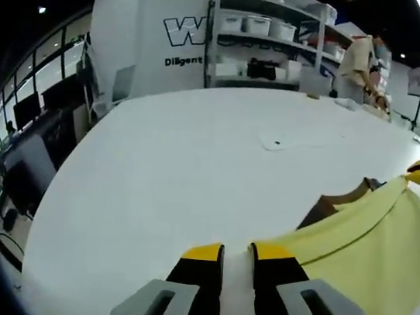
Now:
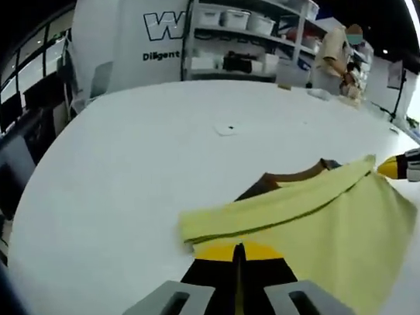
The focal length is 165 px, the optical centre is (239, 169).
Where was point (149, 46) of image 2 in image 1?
[171, 52]
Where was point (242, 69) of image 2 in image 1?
[266, 76]
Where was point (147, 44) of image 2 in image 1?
[169, 49]
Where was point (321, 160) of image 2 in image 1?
[365, 179]
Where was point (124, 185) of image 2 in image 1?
[166, 206]
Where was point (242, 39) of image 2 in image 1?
[264, 46]
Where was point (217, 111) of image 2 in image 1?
[255, 122]
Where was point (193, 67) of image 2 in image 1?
[217, 73]
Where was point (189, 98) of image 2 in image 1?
[223, 107]
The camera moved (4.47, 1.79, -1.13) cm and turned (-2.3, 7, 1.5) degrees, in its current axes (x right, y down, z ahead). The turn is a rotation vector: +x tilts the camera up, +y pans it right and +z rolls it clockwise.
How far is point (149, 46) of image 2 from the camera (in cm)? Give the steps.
In image 1: (171, 52)
Lens distortion: too large to triangulate
Depth ≈ 150.7 cm
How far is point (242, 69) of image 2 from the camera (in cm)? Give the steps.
In image 1: (266, 76)
Lens distortion: too large to triangulate
Depth ≈ 176.0 cm
